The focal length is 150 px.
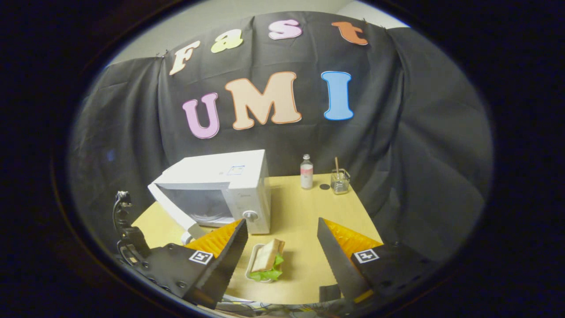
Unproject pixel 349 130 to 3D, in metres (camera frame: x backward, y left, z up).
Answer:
(-0.669, -0.350, 0.189)

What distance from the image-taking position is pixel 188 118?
0.69m

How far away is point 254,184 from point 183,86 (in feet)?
2.78

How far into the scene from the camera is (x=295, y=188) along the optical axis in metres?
0.71

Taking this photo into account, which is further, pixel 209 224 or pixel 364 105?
pixel 364 105

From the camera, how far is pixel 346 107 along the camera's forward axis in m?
0.61

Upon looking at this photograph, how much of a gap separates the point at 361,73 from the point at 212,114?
2.803 feet

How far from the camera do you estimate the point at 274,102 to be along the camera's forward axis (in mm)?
634

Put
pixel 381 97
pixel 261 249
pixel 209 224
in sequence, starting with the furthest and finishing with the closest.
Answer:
1. pixel 381 97
2. pixel 209 224
3. pixel 261 249

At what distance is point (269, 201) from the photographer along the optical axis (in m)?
0.55

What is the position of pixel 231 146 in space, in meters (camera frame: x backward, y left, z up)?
(-0.764, 0.293, 0.100)

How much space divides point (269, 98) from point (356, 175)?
27.29 inches

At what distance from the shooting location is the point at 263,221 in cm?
40.1

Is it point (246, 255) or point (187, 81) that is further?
point (187, 81)

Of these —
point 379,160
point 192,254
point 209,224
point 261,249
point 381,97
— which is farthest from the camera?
point 379,160

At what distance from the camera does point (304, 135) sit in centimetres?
70.9

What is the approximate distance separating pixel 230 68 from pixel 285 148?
598 mm

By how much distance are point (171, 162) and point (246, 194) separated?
88.2 cm

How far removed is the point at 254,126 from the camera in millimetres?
701

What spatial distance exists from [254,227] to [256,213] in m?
0.08

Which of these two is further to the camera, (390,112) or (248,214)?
(390,112)

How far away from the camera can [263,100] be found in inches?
24.93

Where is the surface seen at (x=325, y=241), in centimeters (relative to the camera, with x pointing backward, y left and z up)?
(-11.0, -4.1, -8.6)
